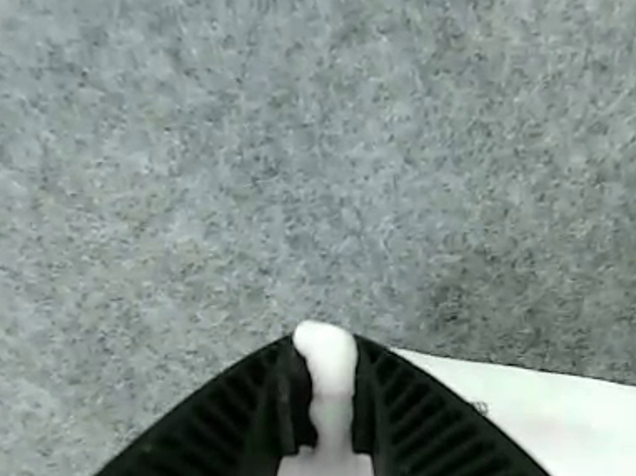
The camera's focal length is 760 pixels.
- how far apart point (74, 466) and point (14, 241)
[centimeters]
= 5.5
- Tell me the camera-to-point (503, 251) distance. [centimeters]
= 15.6
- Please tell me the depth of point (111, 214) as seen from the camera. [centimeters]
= 16.0
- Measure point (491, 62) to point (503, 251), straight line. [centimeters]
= 3.9
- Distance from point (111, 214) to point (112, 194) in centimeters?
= 0.4
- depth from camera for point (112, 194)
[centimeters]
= 15.9
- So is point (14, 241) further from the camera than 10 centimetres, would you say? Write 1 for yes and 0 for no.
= 1
